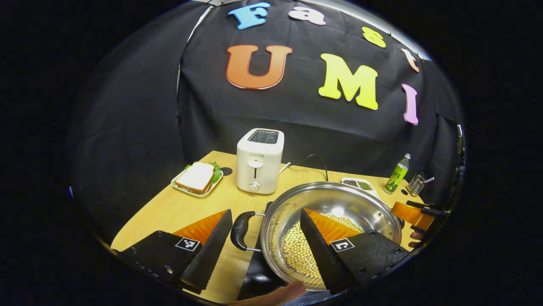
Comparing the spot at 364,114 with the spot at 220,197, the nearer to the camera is the spot at 220,197.
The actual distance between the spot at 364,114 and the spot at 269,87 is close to 19.1 inches.
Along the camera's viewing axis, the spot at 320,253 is 2.7 inches out.
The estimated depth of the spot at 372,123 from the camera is 20.9 inches.
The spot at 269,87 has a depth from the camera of 20.9 inches.
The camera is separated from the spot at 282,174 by 19.2 inches.
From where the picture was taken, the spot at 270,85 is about 20.8 inches away.
